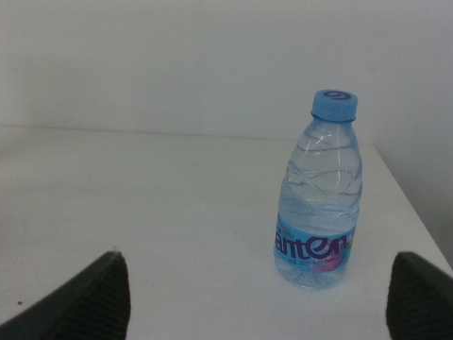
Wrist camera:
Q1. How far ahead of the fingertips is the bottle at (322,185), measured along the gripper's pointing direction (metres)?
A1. I'd say 0.202 m.

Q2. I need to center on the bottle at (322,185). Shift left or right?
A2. Confirmed: right.

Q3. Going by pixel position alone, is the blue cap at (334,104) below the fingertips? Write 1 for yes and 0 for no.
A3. 0.

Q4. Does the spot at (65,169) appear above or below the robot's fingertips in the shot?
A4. The spot at (65,169) appears above the robot's fingertips in the shot.

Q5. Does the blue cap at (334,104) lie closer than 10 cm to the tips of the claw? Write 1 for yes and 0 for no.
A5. 0

